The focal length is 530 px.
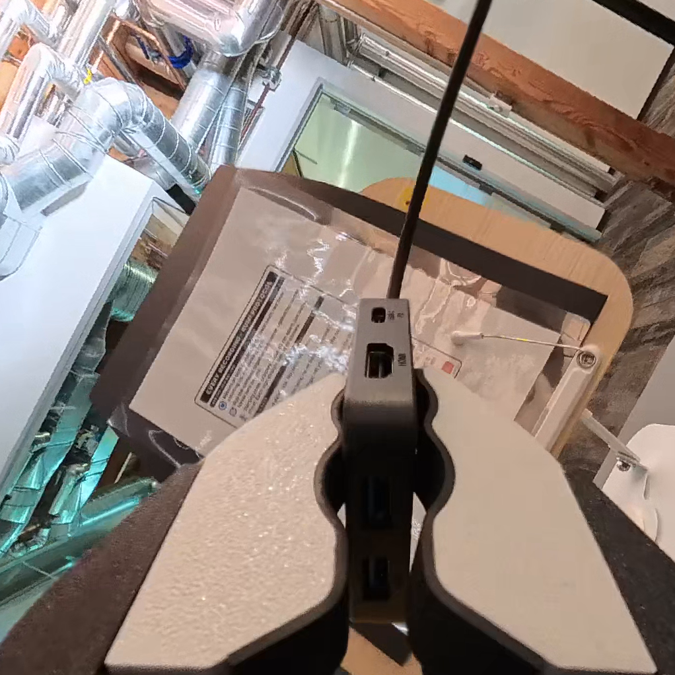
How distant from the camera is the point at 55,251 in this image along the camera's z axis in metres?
2.886

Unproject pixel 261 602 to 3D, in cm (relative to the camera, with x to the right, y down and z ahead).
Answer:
(-1.0, 3.6, 6.7)

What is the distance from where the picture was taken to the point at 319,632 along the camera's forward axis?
6.5 centimetres

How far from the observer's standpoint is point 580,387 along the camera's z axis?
323 millimetres

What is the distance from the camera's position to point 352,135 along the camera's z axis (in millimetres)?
4542

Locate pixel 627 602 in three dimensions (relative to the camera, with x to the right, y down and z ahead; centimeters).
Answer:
(3.9, 3.6, 6.3)

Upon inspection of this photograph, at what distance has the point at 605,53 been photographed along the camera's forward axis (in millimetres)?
4797

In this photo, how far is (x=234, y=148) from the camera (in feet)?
12.463

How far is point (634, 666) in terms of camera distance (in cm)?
5.5

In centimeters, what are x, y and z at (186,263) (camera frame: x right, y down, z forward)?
(-14.2, -6.5, 55.3)

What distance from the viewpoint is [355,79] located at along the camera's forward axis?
428.0 centimetres

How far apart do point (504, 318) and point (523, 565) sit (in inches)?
12.55

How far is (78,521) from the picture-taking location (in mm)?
4695
